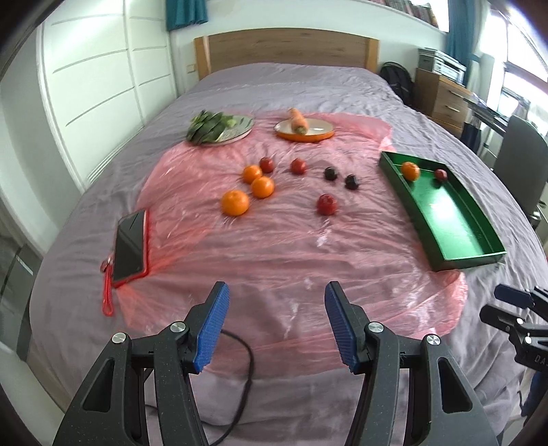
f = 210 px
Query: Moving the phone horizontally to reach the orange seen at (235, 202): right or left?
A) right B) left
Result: A)
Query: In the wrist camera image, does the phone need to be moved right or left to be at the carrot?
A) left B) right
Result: B)
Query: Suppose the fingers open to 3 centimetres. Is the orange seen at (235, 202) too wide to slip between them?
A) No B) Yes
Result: B)
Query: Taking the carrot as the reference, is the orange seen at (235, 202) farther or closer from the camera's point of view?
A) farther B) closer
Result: B)
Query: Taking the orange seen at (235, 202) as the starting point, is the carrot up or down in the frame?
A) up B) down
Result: A)
